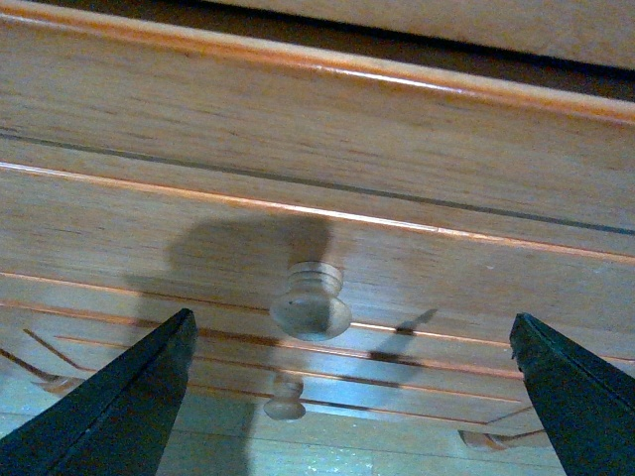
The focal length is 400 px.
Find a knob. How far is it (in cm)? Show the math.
Pixel: (310, 312)
Edge pixels: (310, 262), (310, 340)
Size in pixels = 340 - 262 = 78 px
Physical size ~ 2.4 cm
Depth = focal length * physical size / size in pixels = 400 * 2.4 / 78 = 12.3 cm
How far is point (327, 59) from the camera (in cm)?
6.6
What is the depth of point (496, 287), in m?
0.120
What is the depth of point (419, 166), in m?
0.083
